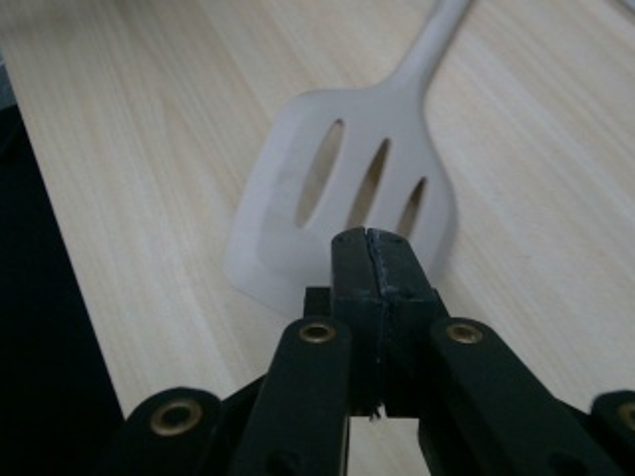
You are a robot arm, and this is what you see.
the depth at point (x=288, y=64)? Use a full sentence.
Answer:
As far as I can tell, point (x=288, y=64) is 20 centimetres from the camera.
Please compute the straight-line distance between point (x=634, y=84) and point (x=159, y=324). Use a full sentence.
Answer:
The estimated distance from point (x=159, y=324) to point (x=634, y=84) is 22 centimetres.
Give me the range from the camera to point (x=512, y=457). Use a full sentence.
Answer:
The distance between the camera and point (x=512, y=457) comes out to 5 centimetres.
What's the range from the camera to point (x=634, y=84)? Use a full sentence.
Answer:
Measured from the camera, point (x=634, y=84) is 18 centimetres away.
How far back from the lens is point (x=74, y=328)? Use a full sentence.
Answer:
From the lens, point (x=74, y=328) is about 18 centimetres away.
